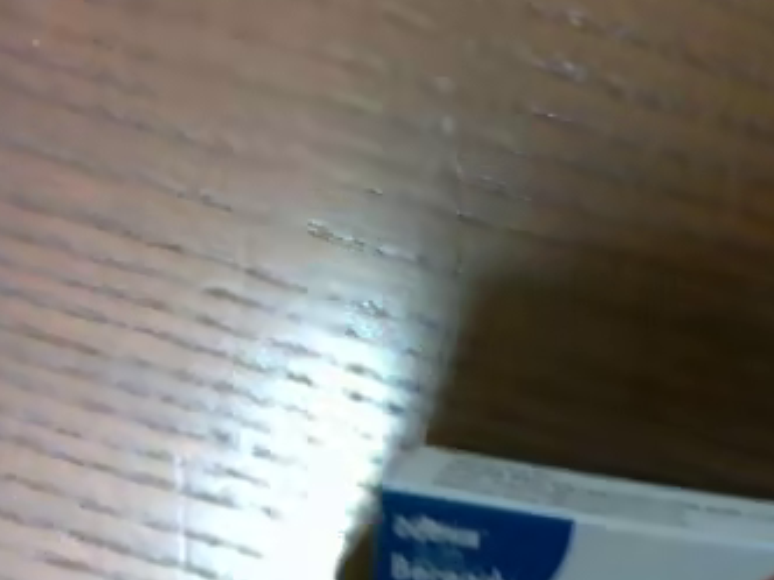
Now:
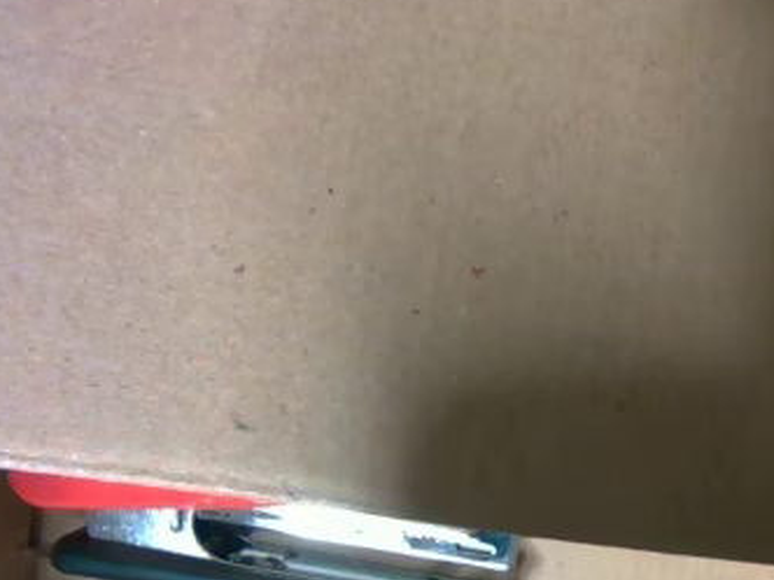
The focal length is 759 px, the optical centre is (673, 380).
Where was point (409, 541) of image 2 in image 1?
out of view
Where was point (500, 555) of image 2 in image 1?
out of view
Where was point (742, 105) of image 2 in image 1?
out of view
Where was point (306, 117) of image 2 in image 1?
out of view
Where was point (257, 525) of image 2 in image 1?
out of view
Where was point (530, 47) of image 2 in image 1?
out of view
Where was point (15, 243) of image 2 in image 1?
out of view
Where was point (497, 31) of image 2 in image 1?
out of view
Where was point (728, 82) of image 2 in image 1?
out of view
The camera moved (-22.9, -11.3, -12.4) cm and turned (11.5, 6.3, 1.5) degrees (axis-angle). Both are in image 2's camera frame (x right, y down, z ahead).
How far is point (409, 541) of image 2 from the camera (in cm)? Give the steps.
Match in image 1: out of view, so can't triangulate
Depth ≈ 16.5 cm
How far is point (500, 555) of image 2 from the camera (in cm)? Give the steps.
Match in image 1: out of view, so can't triangulate
Depth ≈ 16.7 cm
